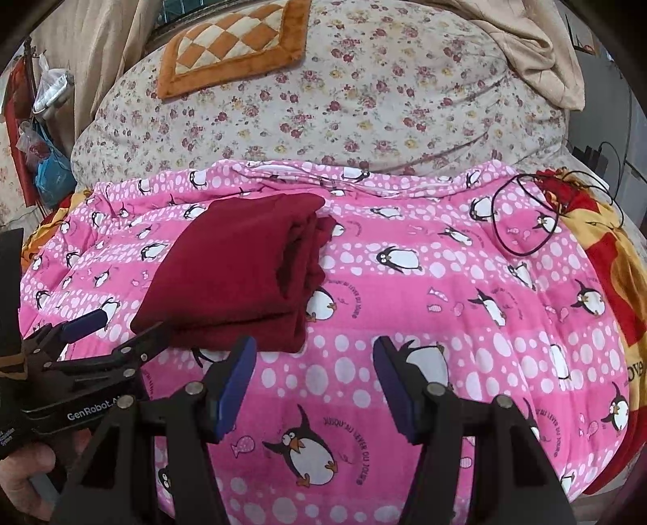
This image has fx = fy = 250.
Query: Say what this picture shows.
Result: Black gripper jaws reach over a bed where a folded dark red cloth lies on a pink sheet printed with penguins.
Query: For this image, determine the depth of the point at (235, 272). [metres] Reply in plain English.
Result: Maybe 0.207 meters.
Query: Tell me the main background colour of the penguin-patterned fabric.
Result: The penguin-patterned fabric is mainly pink.
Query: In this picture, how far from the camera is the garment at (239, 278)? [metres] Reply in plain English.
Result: The garment at (239, 278) sits about 0.202 meters away.
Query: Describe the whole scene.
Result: A folded maroon cloth rests on a pink penguin-print sheet spread over a bed, with a black cable looped on the right side. Behind it are floral fabric and an orange-bordered checked piece, while plastic bags hang at the upper left. Two black grippers with blue-edged fingertips extend in from the bottom, and part of a hand is visible at the lower left.
